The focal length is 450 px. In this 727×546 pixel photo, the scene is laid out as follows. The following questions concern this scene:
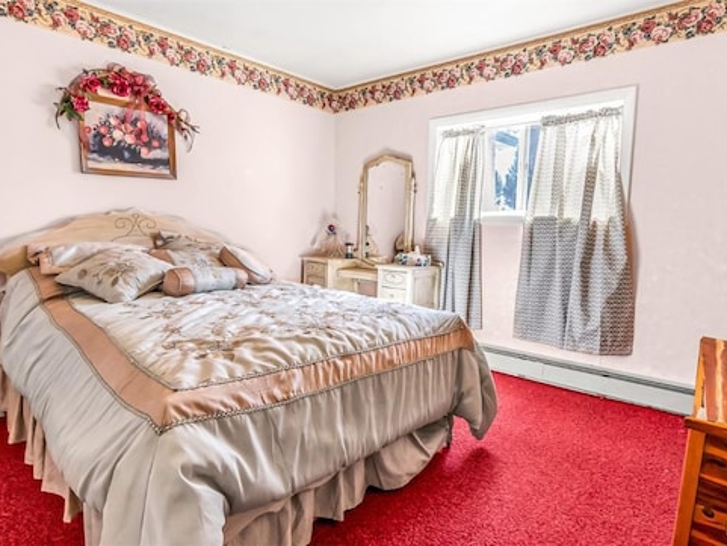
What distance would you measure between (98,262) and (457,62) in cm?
289

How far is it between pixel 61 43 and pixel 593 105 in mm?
3348

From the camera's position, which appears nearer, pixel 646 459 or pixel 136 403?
pixel 136 403

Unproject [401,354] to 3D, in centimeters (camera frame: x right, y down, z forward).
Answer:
(16, 34, 185)

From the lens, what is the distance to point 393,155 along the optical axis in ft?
13.2

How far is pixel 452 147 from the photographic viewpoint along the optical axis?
3.63 metres

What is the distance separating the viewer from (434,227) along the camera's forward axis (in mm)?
3756

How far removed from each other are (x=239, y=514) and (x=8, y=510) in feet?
3.70

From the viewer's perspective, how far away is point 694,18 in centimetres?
250

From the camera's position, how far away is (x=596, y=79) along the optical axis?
9.47ft

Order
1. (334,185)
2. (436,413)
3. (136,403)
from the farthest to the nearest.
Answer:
(334,185)
(436,413)
(136,403)

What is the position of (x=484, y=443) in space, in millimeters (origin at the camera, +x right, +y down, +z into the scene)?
(632, 888, 2306)

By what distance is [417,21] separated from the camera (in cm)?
288

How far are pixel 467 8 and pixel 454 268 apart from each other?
181 centimetres

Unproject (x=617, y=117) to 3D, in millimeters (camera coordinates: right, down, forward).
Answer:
(1629, -996, 2809)

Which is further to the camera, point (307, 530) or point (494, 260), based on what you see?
point (494, 260)

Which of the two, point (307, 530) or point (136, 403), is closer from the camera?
point (136, 403)

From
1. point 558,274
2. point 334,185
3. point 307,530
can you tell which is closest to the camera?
point 307,530

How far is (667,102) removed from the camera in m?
2.63

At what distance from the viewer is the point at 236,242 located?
12.2 ft

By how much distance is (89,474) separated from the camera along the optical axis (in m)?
1.21

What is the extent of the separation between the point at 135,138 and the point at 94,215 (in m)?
0.60

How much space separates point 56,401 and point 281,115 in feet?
9.93
